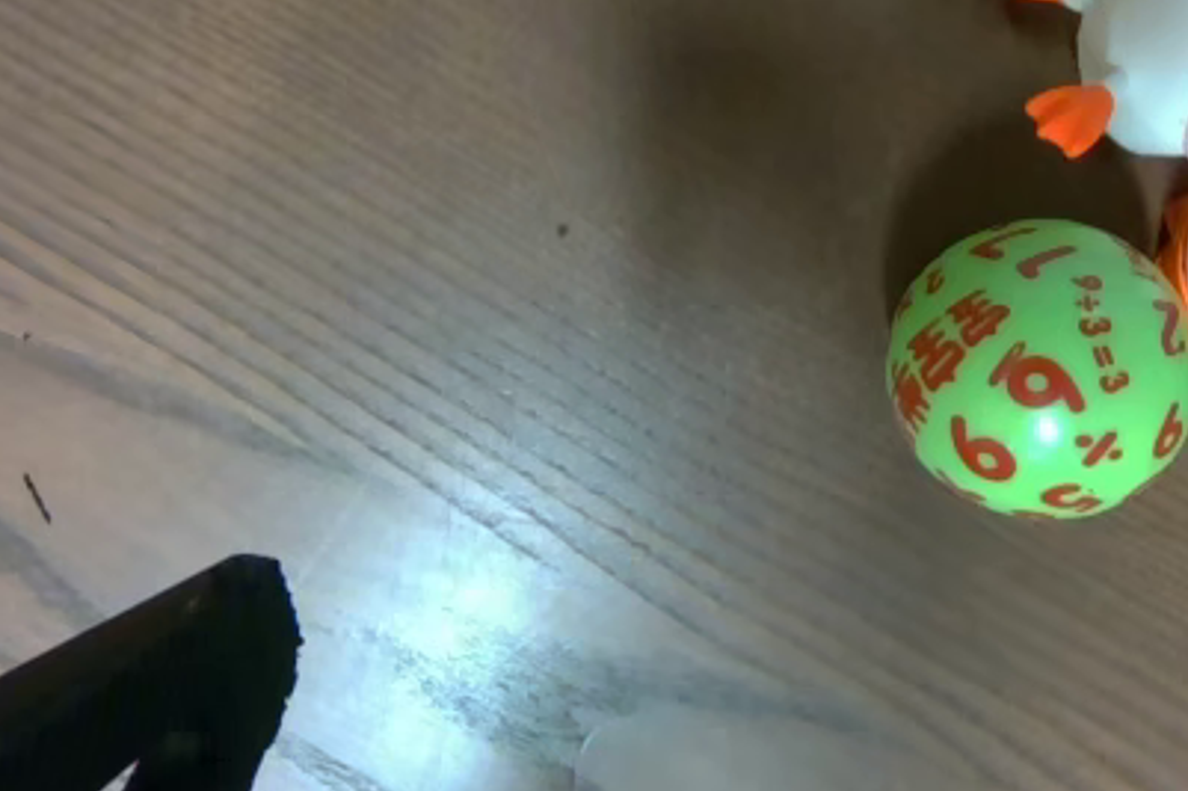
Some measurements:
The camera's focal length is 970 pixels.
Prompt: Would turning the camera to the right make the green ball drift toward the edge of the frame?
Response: No.

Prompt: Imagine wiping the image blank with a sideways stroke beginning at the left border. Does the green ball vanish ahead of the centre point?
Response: No.

